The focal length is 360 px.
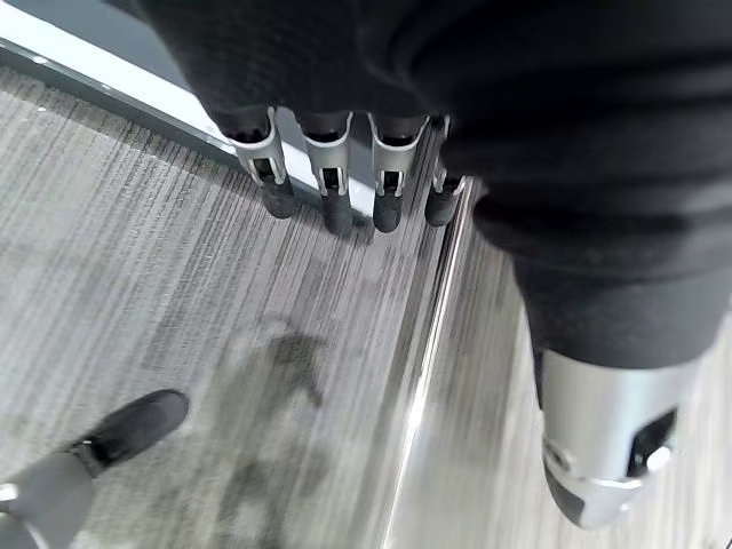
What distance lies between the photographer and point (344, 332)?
1.887 feet

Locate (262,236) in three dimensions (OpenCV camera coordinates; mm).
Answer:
(-170, -90, 545)

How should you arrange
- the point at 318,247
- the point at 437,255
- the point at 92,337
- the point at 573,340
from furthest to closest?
the point at 437,255 > the point at 318,247 > the point at 92,337 > the point at 573,340

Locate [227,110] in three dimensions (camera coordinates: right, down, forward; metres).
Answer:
(-0.036, -0.045, 0.087)

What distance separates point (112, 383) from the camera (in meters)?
0.455

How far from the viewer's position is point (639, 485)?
0.240 feet

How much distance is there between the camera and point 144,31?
387 mm

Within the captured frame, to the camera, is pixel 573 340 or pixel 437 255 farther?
pixel 437 255

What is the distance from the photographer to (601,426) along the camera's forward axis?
0.225 feet

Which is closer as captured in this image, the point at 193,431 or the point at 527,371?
the point at 193,431

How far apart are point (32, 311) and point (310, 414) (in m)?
0.371

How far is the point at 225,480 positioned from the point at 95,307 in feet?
0.935

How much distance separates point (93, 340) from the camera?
45.2cm

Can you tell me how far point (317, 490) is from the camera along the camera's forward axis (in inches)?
20.95

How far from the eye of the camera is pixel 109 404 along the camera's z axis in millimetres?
451

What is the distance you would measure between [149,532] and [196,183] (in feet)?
1.528

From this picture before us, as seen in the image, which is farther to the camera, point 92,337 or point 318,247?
point 318,247

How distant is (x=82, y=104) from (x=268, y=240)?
11.46 inches

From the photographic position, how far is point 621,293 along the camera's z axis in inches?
2.14

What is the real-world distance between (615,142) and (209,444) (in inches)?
21.87

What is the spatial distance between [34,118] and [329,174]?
0.536 m

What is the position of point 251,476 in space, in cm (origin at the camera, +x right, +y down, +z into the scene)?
(-17.1, 25.3, 50.1)

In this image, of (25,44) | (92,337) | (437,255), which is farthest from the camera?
(437,255)
